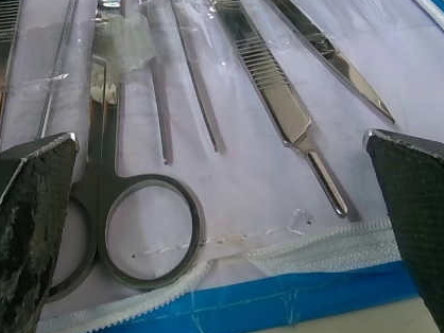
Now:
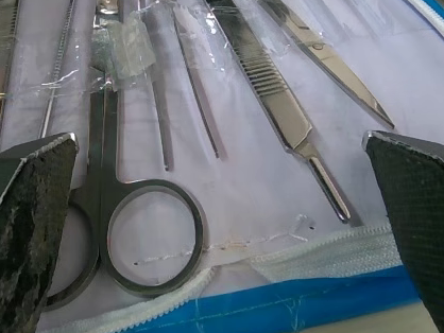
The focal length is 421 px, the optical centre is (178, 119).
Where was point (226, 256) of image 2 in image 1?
[223, 249]
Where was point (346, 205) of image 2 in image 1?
[344, 200]
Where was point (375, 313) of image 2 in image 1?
[370, 307]
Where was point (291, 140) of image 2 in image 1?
[290, 134]
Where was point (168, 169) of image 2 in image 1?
[167, 162]
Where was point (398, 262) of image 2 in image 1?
[396, 258]
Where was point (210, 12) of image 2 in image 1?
[212, 5]
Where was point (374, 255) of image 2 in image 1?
[371, 250]
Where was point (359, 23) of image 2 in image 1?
[362, 18]
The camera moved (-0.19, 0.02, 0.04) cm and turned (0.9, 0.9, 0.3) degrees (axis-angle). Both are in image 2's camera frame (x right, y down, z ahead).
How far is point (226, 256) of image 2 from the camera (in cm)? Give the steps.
In image 1: (223, 249)
Lens distortion: small
Corrected for the turn = (223, 249) rotated by (-0.9, -0.9, -0.3) degrees = (217, 256)
Parallax in x = 217 − 226 = -9 px, too small to triangulate
Depth by eye ≈ 9.3 cm
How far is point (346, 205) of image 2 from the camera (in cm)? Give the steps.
In image 1: (344, 200)
Lens distortion: small
Corrected for the turn = (344, 200) rotated by (-0.9, -0.9, -0.3) degrees = (337, 206)
Parallax in x = 337 − 346 = -9 px, too small to triangulate
Depth by eye ≈ 10.0 cm
